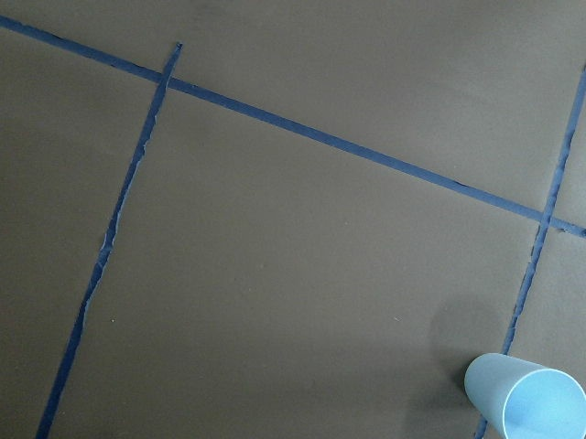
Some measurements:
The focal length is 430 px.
Can you measure point (137,333) to point (164,126)?
(A) 19 centimetres
(B) 90 centimetres
(C) 42 centimetres
A

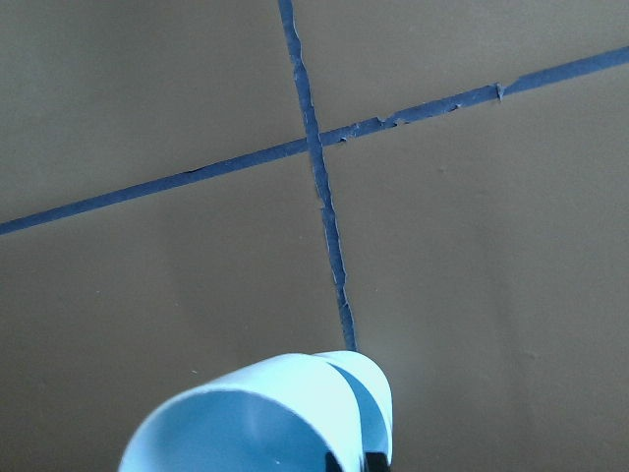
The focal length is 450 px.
Can you measure point (392,289) to point (235,265)?
(A) 4 centimetres
(B) 20 centimetres
(C) 12 centimetres
(D) 7 centimetres
C

